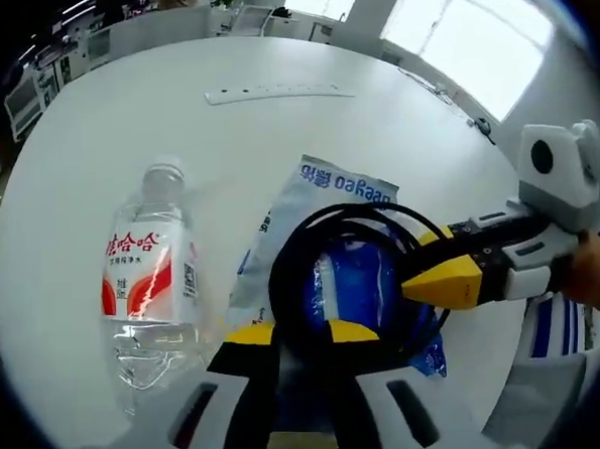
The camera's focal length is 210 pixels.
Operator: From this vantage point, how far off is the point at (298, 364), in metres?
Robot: 0.108 m
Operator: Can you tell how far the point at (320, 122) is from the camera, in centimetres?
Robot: 27.1 cm
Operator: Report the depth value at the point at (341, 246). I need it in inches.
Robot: 5.6 in
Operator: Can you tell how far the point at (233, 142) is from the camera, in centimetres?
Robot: 20.6 cm
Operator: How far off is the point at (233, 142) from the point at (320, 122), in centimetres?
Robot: 13.0 cm
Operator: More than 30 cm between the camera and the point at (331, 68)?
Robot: yes
